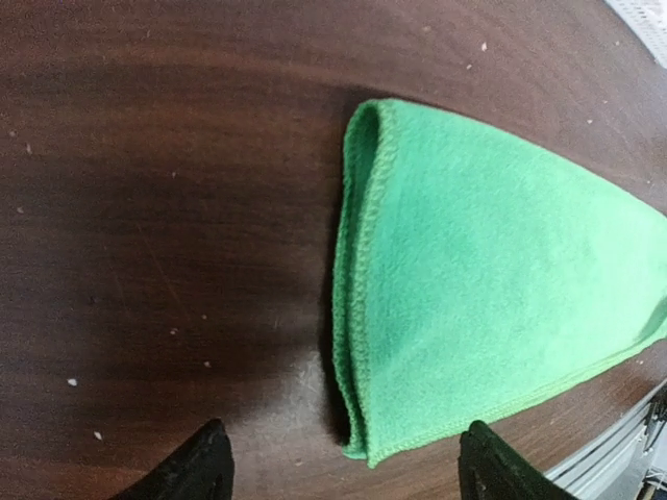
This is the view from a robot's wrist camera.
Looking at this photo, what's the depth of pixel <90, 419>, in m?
0.093 m

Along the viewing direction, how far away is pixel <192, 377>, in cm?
10.9 cm

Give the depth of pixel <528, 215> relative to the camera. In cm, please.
16.4 cm

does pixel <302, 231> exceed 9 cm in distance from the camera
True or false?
true

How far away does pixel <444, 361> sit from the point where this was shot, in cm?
14.9 cm

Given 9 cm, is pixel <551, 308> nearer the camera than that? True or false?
false

